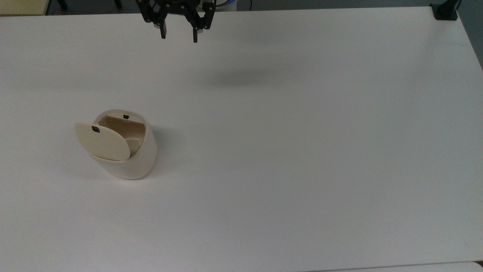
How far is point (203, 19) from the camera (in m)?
0.635
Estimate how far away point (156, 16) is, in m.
0.630
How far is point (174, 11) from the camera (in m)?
0.603
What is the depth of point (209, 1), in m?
0.590
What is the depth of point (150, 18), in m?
0.622
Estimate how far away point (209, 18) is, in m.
0.612
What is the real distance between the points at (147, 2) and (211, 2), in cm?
11.2
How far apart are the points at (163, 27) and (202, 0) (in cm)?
10.6
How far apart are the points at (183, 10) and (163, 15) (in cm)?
4.3
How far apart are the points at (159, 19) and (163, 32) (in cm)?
3.9
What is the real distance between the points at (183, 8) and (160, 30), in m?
0.092
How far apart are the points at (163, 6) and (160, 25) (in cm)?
5.7
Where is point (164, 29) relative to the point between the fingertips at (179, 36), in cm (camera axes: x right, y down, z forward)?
-2.7, -0.9, -1.6
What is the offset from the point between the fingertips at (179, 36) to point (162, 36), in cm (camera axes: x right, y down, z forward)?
-3.1, 0.4, -1.3
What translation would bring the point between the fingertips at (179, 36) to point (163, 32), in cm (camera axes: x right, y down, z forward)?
-2.8, -0.1, -2.0
